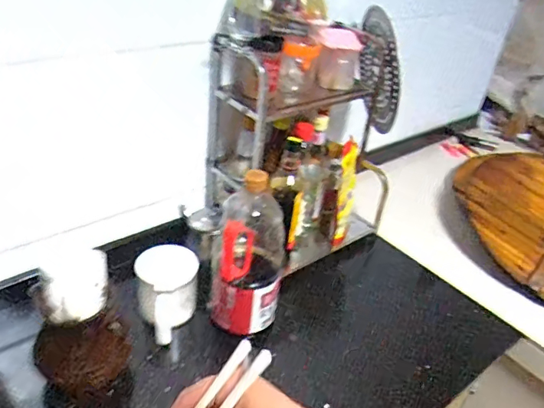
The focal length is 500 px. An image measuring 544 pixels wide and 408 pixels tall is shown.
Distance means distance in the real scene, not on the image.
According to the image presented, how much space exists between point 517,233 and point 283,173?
0.533m

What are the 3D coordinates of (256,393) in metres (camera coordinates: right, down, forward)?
(-0.012, 0.146, 0.383)

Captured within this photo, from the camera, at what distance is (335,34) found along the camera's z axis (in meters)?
0.907

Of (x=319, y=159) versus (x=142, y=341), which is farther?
(x=319, y=159)

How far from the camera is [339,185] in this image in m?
1.039

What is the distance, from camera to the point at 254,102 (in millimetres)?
853

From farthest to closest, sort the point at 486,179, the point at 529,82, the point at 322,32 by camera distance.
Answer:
1. the point at 529,82
2. the point at 486,179
3. the point at 322,32

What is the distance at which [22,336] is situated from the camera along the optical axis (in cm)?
92.8

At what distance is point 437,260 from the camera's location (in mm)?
1035

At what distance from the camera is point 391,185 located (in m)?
1.381

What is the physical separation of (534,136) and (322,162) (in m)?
1.406

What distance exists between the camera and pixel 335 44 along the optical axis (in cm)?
91.9

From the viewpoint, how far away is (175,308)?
2.763ft

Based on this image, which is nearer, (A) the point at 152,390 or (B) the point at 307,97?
(A) the point at 152,390

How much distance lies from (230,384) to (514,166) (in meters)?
1.047

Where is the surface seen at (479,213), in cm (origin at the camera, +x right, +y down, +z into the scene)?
(46.4, 2.1, 111.1)

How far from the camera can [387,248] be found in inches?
42.27

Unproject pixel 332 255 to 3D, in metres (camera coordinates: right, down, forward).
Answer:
(0.130, 0.110, 1.055)

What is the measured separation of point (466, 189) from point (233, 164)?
0.578 meters

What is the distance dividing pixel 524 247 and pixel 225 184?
64.5 cm

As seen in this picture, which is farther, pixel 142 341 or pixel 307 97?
pixel 307 97

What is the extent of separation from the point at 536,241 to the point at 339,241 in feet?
1.396

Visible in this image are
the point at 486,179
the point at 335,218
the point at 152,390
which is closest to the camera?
the point at 152,390
